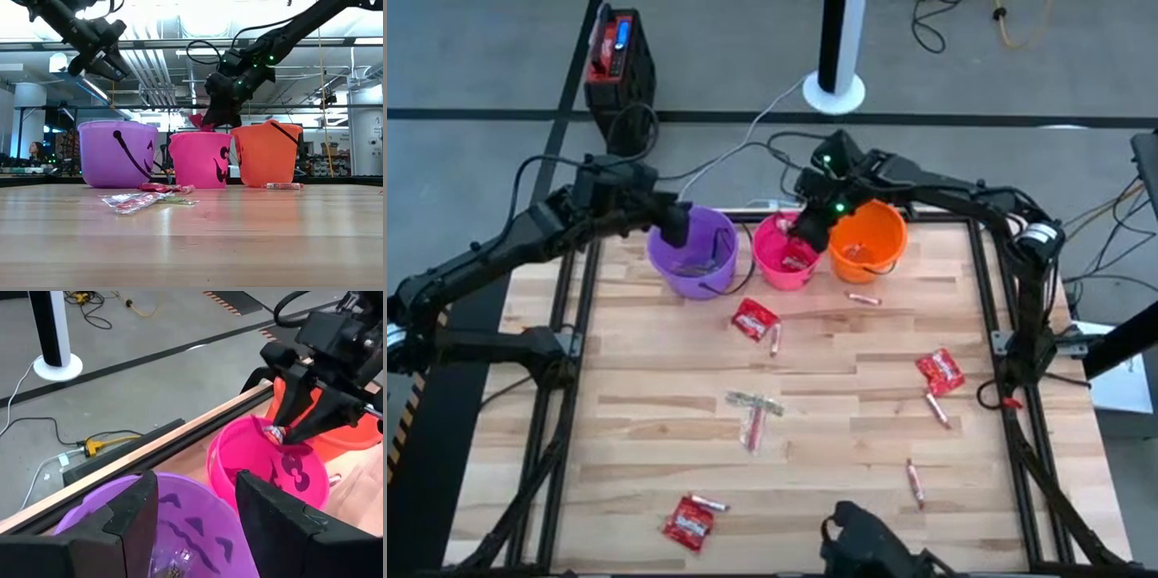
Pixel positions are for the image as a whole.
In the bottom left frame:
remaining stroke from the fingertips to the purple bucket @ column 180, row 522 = 15.4cm
